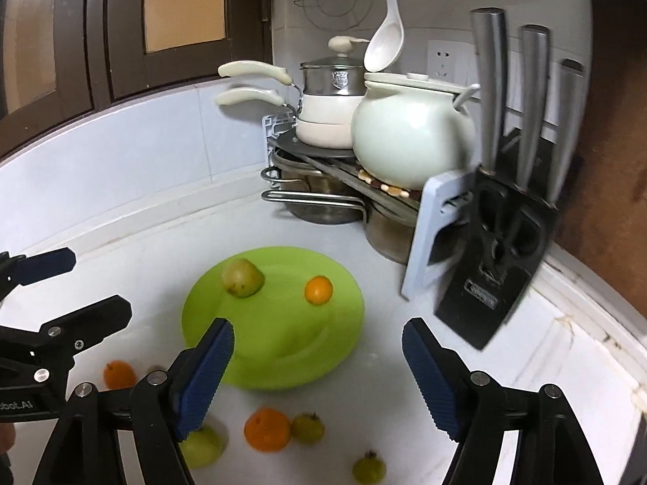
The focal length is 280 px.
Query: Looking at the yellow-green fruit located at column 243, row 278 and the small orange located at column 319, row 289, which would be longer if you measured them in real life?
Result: yellow-green fruit
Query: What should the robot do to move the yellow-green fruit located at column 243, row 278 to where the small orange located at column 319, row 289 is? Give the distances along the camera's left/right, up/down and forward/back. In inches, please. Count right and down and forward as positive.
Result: [3.6, 0.5, 0.0]
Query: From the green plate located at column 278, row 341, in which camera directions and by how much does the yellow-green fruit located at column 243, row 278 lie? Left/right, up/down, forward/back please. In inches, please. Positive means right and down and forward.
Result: [-1.8, -2.6, 1.2]
